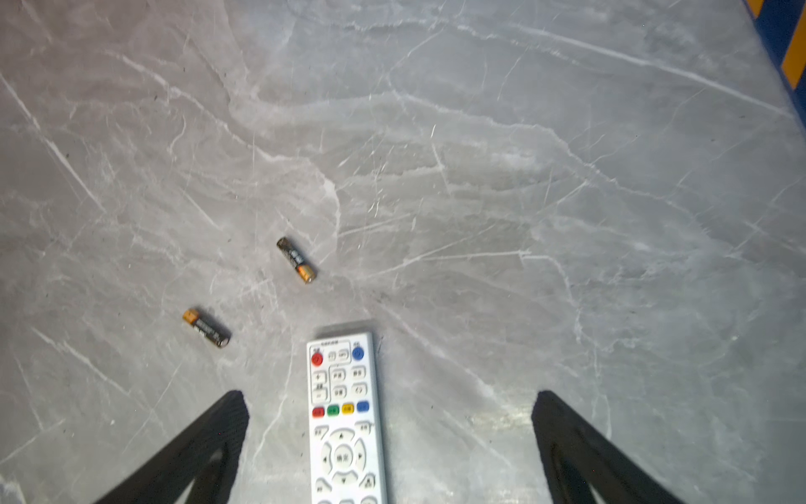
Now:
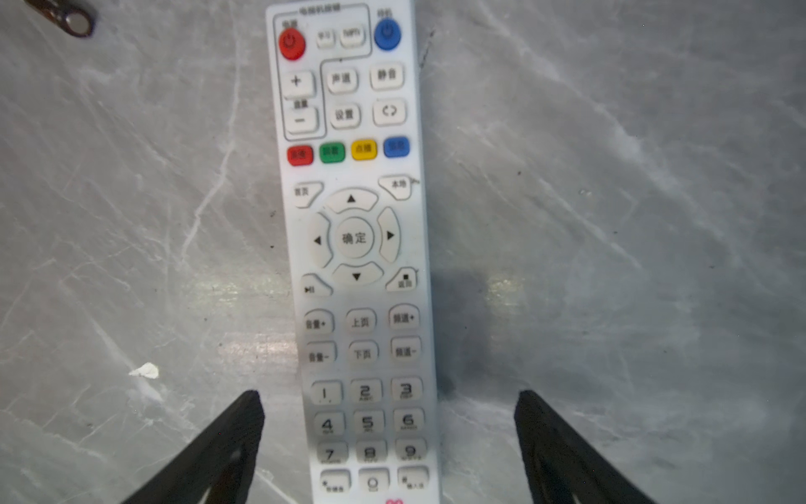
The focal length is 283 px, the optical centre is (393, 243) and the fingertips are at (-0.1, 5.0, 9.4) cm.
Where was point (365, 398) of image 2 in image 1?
out of view
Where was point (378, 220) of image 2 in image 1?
[354, 446]
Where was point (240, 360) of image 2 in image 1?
out of view
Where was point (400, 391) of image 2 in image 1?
out of view
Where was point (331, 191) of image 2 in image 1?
[332, 431]
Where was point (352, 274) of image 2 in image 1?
[341, 479]
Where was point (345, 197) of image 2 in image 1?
[338, 434]
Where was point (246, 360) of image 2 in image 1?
out of view
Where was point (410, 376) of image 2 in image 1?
out of view
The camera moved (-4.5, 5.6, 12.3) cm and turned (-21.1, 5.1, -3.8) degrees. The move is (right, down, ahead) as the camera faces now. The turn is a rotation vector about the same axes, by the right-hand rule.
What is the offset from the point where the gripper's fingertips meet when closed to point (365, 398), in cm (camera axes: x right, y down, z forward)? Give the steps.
In image 1: out of view, so can't triangulate
Depth by eye: about 9.9 cm
Right of the camera: about -1.0 cm
Down from the camera: about 5.1 cm
Offset = (right, down, depth) - fingertips = (-1.0, 5.1, 9.9) - (-0.1, 5.0, 9.4) = (-0.9, 0.1, 0.5) cm
Would the fingertips close on that exact spot? yes
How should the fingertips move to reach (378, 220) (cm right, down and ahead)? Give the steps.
In image 1: (354, 446)
Lens distortion: small, but non-square pixels can throw off triangulation
Depth by eye: about 9.5 cm
Right of the camera = (x - centre x) * depth / focal length = (378 - 393) * 9.5 / 283 = -0.5 cm
Down from the camera = (y - centre y) * depth / focal length = (220 - 243) * 9.5 / 283 = -0.8 cm
Offset = (right, down, depth) - fingertips = (-0.5, -0.8, 9.5) - (-0.1, 5.0, 9.4) = (-0.4, -5.8, 0.1) cm
Would the fingertips close on that exact spot? no
